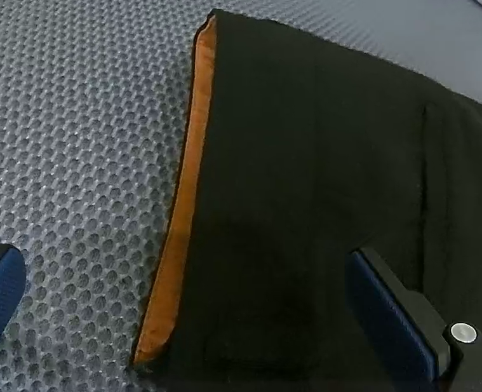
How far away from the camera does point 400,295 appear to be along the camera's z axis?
9.1 centimetres

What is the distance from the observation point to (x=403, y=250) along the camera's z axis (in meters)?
0.158

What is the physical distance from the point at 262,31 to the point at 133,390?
5.83 inches

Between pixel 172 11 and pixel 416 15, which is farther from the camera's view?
pixel 416 15

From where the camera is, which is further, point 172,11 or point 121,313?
point 172,11

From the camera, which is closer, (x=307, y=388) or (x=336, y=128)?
(x=307, y=388)

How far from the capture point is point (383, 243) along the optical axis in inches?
6.02

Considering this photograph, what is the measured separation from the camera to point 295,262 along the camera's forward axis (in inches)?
5.12

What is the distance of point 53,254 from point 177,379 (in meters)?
0.066

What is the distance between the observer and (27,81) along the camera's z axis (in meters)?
0.151

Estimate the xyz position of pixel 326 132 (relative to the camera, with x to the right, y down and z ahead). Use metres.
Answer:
(0.034, -0.024, 0.150)

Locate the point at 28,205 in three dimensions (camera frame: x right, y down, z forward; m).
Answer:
(-0.079, 0.006, 0.132)

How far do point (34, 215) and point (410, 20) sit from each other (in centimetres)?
33.4

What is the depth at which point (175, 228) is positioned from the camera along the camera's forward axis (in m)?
0.128

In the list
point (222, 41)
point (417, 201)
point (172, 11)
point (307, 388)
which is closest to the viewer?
point (307, 388)

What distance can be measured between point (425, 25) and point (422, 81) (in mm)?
179

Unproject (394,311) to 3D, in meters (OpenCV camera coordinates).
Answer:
(0.037, 0.029, 0.087)

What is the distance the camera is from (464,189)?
189 mm

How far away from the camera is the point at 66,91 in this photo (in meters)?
0.157

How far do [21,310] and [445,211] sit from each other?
18.8cm

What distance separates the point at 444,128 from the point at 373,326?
0.137 metres

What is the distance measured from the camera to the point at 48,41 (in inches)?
6.45

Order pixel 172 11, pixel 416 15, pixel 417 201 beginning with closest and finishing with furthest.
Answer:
pixel 417 201
pixel 172 11
pixel 416 15
